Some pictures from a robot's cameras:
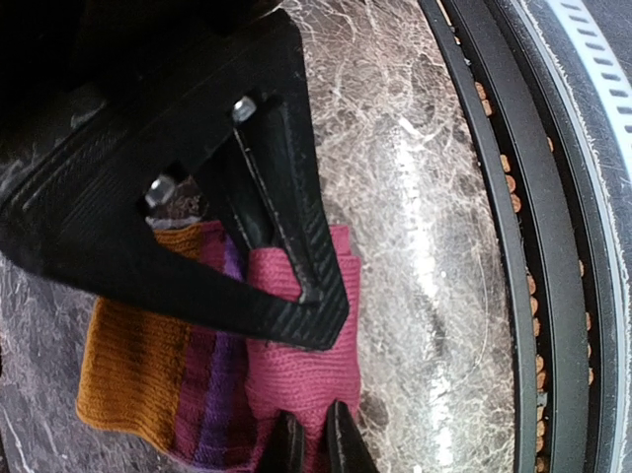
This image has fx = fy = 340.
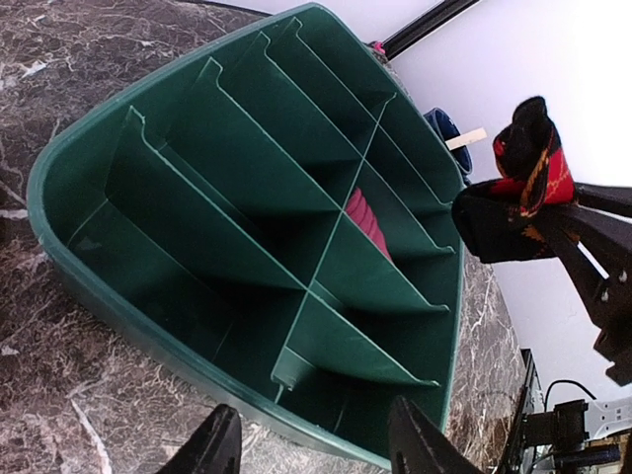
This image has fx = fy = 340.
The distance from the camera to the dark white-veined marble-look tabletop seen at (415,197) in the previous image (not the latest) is 12.0 centimetres.
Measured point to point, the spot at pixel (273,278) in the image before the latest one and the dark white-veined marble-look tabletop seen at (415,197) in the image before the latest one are 6.5 centimetres apart.
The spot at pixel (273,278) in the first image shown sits 8.3 centimetres from the camera.
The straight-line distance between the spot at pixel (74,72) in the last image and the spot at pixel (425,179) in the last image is 33.6 centimetres.
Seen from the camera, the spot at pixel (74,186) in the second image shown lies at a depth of 12.1 centimetres.
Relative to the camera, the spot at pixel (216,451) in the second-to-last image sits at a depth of 9.0 centimetres.
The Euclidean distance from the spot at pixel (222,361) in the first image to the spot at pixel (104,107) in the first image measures 8.3 centimetres.
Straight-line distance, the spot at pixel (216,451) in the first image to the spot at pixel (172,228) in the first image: 8.2 centimetres.
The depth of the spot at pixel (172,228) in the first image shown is 12.3 centimetres.
